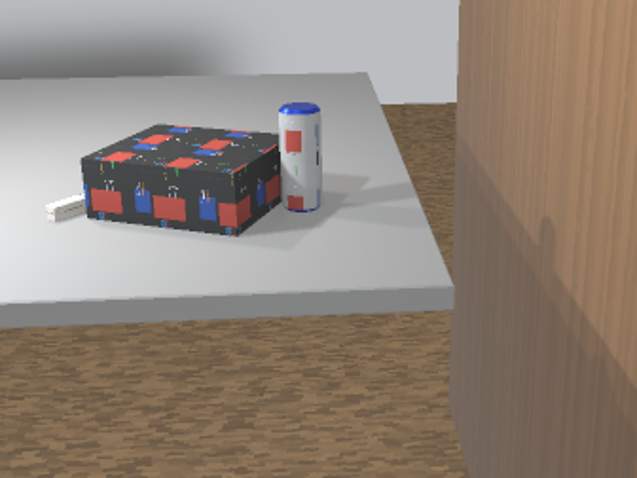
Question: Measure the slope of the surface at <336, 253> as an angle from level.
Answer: 0°

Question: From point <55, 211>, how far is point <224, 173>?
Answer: 236 millimetres

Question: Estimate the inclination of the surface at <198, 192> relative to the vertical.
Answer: 0°

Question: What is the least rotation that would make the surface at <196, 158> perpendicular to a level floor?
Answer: 90°

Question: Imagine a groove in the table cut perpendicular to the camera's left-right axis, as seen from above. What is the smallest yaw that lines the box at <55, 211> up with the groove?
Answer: 40°

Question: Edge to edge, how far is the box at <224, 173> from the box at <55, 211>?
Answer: 12 millimetres

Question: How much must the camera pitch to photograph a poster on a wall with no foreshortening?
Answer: 22°

